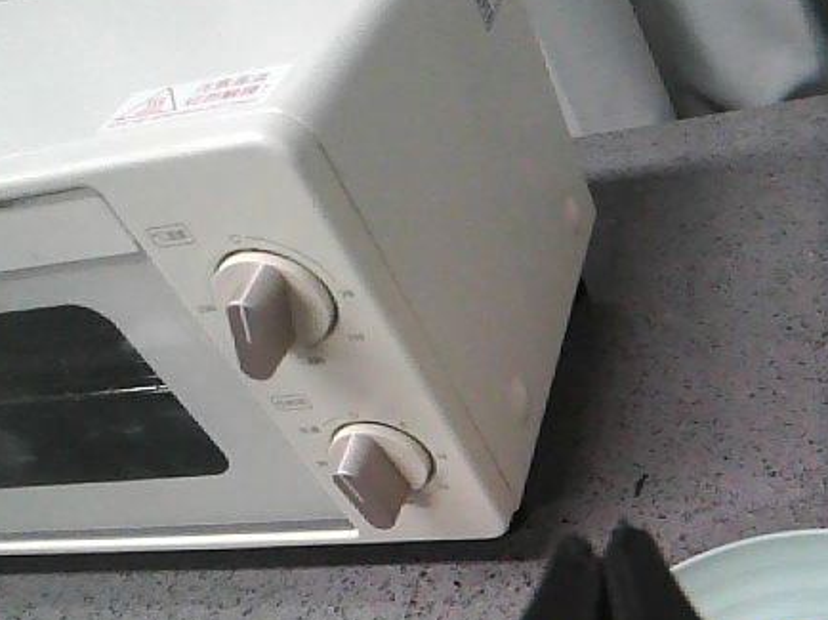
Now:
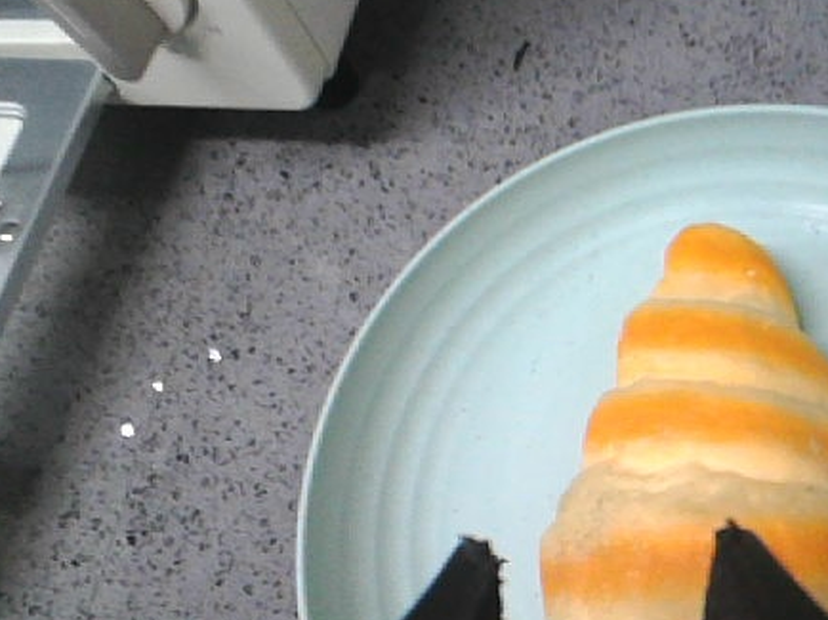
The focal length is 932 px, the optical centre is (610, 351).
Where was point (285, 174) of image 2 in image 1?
[457, 583]
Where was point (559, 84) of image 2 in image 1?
[671, 507]
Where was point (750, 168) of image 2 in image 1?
[827, 578]
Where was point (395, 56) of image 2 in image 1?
[544, 487]
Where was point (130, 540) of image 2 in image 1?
out of view
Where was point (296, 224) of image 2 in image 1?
out of view
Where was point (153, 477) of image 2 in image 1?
out of view
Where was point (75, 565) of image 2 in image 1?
out of view
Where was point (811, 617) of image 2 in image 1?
on the gripper
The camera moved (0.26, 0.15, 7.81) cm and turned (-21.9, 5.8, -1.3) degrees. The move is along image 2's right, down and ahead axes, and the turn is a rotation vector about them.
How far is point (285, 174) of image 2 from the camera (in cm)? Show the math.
Match in image 1: (457, 583)
Lens distortion: small
With the camera's turn undone = (457, 583) rotated by (21.9, -5.8, 1.3) degrees = (360, 217)
Shift in x = 360 - 285 = 75 px
Pixels from centre = 360 - 610 = -250 px
Depth = (focal length × move right - pixels from centre × move ahead) / shift = (932 × 0.26 - (-250) × 7.81) / 75 = (242.32 - (-1952.5)) / 75 = 2194.82 / 75 = 29.3 cm
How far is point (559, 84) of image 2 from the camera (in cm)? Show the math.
Match in image 1: (671, 507)
Lens distortion: small
With the camera's turn undone = (671, 507) rotated by (21.9, -5.8, 1.3) degrees = (576, 146)
Shift in y = 146 - 84 = 62 px
Pixels from centre = 146 - 351 = -205 px
Depth = (focal length × move down - pixels from centre × move ahead) / shift = (932 × 0.15 - (-205) × 7.81) / 62 = (139.8 - (-1601.05)) / 62 = 1740.85 / 62 = 28.1 cm
